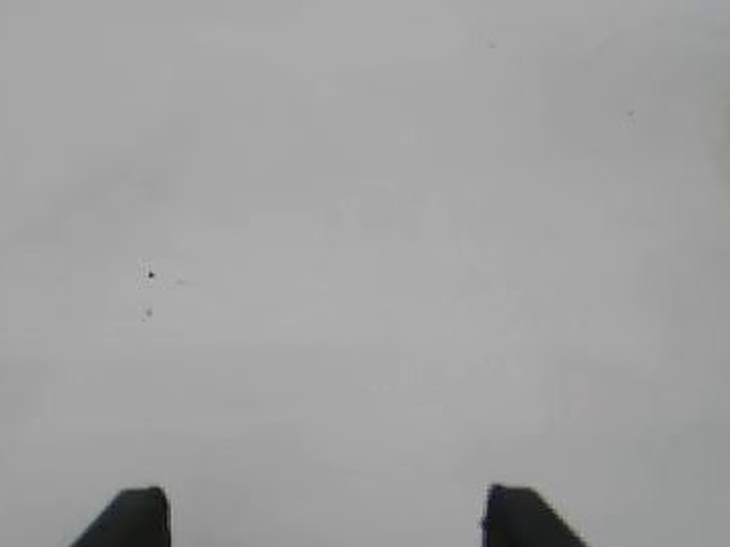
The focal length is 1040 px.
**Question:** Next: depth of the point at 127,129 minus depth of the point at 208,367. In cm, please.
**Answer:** 8.2

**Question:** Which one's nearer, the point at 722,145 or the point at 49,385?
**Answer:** point at 49,385

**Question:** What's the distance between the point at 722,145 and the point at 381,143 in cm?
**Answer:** 15.1

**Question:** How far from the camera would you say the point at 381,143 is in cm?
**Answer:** 47.4

